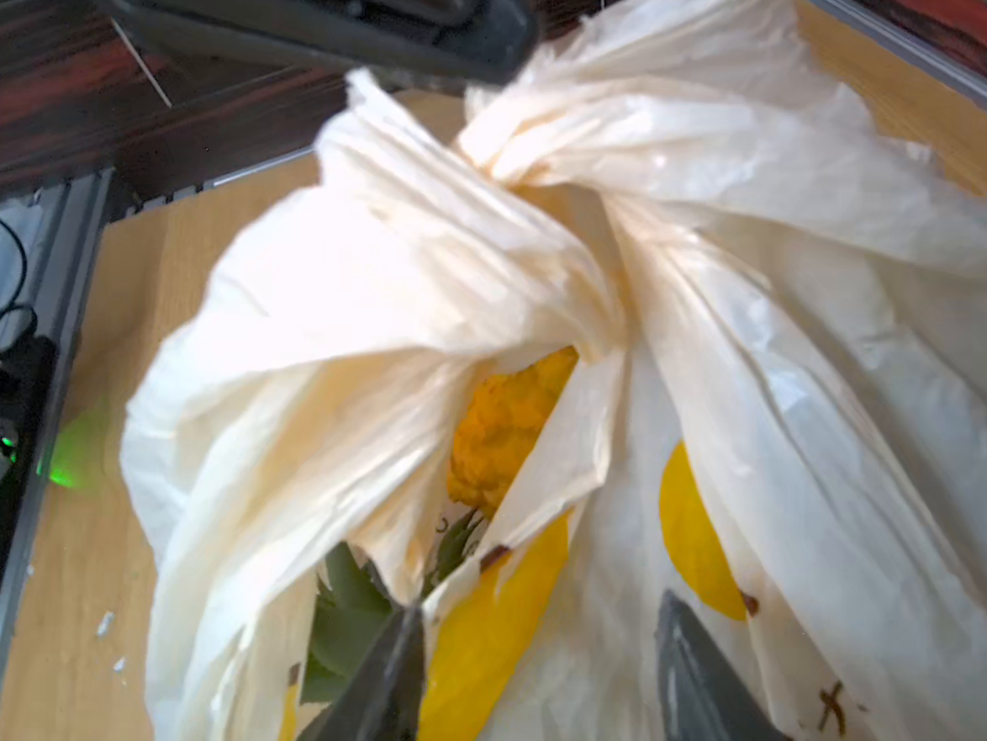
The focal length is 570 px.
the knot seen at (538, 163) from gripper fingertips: 3.0 in
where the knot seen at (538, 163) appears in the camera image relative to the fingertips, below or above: above
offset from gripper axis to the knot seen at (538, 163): right by 0.1 in, up by 2.6 in
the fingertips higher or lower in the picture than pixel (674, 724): higher
